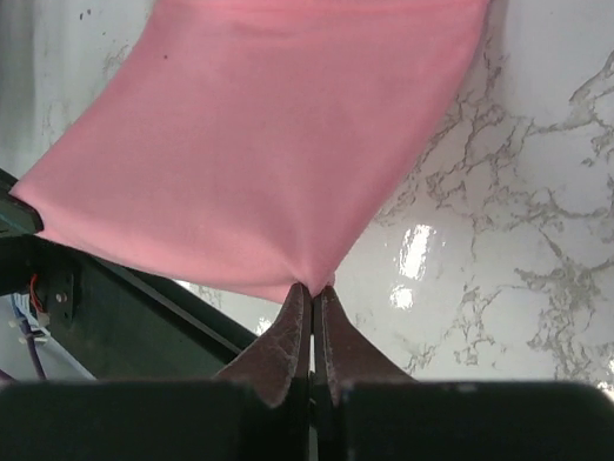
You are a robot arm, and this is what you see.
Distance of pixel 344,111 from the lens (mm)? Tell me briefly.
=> The distance between the lens and pixel 344,111 is 218 mm.
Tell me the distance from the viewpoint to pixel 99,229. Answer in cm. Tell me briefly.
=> The camera is separated from pixel 99,229 by 20.9 cm.
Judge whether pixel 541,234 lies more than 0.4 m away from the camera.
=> Nope
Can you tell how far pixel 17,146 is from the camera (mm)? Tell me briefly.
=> Measured from the camera, pixel 17,146 is 494 mm away.
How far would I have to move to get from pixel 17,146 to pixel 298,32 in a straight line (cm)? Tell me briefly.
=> Measured in 3D, the distance from pixel 17,146 to pixel 298,32 is 40.0 cm.
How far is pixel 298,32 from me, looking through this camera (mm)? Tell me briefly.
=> The estimated depth of pixel 298,32 from the camera is 236 mm.
